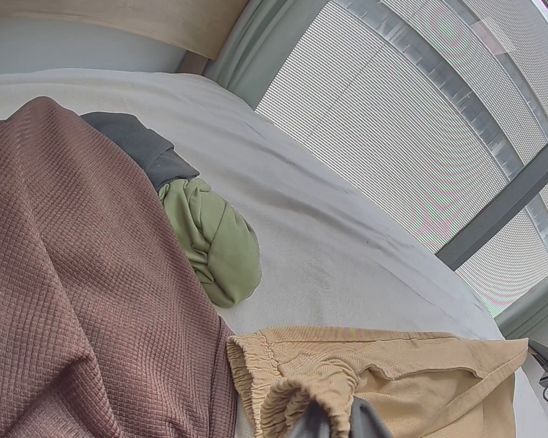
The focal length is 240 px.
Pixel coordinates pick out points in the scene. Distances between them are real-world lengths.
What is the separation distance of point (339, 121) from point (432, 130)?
46.4 centimetres

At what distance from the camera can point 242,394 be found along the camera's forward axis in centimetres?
13.6

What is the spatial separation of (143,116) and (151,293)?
344mm

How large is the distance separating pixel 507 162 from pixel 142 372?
5.378ft

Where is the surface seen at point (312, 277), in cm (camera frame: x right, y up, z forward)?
(4.8, -7.4, 30.1)

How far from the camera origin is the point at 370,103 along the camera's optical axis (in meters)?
1.04

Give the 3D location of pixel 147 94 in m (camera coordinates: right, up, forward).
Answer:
(-0.261, 0.256, 0.466)

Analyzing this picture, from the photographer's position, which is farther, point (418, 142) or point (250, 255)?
point (418, 142)

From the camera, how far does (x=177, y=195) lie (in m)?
0.21

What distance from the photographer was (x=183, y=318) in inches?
6.31

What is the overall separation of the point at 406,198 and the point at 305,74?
0.80 m

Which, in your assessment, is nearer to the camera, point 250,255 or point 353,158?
point 250,255

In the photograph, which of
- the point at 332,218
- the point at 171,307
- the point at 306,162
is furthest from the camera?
the point at 306,162

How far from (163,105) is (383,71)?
96.3cm

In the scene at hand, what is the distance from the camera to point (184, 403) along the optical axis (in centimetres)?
11.0

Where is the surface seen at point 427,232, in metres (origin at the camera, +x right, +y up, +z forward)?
(0.880, -0.044, 1.220)

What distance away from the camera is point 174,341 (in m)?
0.13

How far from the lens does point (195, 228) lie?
204mm

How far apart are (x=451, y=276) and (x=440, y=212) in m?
0.40

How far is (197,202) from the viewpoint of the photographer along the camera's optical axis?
0.22 meters

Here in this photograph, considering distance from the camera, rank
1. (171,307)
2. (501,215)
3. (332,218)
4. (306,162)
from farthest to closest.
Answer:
1. (501,215)
2. (306,162)
3. (332,218)
4. (171,307)

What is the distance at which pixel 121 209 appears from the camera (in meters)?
0.16

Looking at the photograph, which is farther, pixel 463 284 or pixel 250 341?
pixel 463 284
